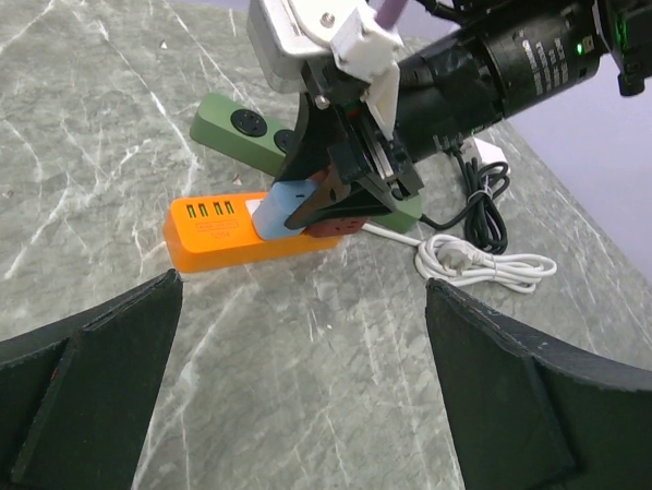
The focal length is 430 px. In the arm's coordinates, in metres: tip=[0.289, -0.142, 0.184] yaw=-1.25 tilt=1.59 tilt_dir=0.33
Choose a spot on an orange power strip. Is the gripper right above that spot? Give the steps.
Orange power strip: at (209, 232)
Going straight down, the gripper lands at: (194, 423)
Error right in the picture ~ -0.021 m, after correcting for the viewing angle (in raw pixels, the point is right of the landing spot)
Error up in the picture ~ 0.124 m
Picture right, in the arm's axes = (cos(yaw), sin(yaw)) = (cos(-1.25), sin(-1.25)) = (0.315, -0.949)
Picture up, in the arm's axes = (-sin(yaw), cos(yaw)) = (0.949, 0.315)
Move = error right * picture right + error up * picture up = -0.021 * (0.315, -0.949) + 0.124 * (0.949, 0.315) = (0.111, 0.059) m
Goal = tip + move = (0.289, -0.142) + (0.111, 0.059) = (0.400, -0.083) m
Distance to move = sqrt(0.111**2 + 0.059**2) = 0.126 m
Lined up (within 0.02 m)? 0.126 >= 0.02, so no
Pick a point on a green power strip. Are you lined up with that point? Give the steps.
Green power strip: at (253, 147)
Going straight down, the gripper lands at: (194, 423)
Error right in the picture ~ 0.000 m
Error up in the picture ~ 0.243 m
Picture right, in the arm's axes = (cos(yaw), sin(yaw)) = (cos(-1.25), sin(-1.25)) = (0.315, -0.949)
Picture up, in the arm's axes = (-sin(yaw), cos(yaw)) = (0.949, 0.315)
Move = error right * picture right + error up * picture up = 0.000 * (0.315, -0.949) + 0.243 * (0.949, 0.315) = (0.231, 0.077) m
Goal = tip + move = (0.289, -0.142) + (0.231, 0.077) = (0.520, -0.065) m
Distance to move = sqrt(0.231**2 + 0.077**2) = 0.243 m
Lined up (within 0.02 m)? 0.243 >= 0.02, so no
